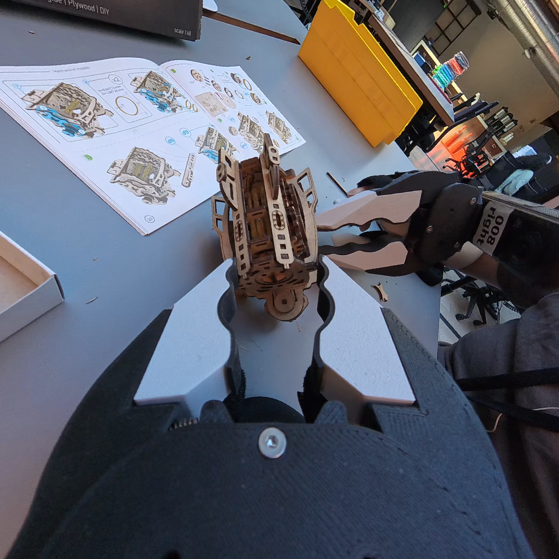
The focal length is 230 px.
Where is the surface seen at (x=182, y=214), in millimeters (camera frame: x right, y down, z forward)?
(-77, -52, 186)

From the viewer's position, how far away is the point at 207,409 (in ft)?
0.196

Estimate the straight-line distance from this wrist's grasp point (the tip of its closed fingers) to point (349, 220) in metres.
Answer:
0.075

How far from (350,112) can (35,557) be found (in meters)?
0.679

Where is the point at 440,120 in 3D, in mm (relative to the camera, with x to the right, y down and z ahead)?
(984, -973, 1434)

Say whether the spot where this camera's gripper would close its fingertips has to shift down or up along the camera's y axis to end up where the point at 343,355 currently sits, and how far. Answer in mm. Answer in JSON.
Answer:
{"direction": "down", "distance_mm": 38}

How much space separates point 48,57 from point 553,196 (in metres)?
0.988

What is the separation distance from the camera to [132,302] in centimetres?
14.1

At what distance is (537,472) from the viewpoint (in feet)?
0.694

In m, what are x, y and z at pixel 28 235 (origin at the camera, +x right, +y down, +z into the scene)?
(-0.135, -0.024, 0.127)

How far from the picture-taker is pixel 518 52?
189.83 inches

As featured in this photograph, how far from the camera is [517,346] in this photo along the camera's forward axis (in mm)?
282

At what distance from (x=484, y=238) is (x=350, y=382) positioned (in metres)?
0.219

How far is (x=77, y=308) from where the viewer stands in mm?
125

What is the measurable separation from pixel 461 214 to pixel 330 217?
0.122 metres

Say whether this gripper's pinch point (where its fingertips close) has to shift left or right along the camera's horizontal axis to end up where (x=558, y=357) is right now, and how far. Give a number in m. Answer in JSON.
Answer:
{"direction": "right", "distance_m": 0.295}

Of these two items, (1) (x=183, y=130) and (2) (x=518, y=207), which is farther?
(1) (x=183, y=130)

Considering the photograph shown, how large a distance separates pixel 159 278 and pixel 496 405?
35.2 centimetres

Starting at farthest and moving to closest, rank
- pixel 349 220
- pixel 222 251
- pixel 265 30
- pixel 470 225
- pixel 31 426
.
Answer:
pixel 265 30, pixel 470 225, pixel 349 220, pixel 222 251, pixel 31 426

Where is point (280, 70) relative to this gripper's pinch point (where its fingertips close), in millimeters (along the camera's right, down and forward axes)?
(2, -367, 275)

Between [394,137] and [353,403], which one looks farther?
[394,137]

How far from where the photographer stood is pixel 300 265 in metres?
0.135

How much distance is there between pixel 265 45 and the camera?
43.4cm

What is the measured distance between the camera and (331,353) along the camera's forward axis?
7.5cm

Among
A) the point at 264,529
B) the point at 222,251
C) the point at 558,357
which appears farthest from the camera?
the point at 558,357

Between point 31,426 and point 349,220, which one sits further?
point 349,220

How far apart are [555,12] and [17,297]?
321.72 inches
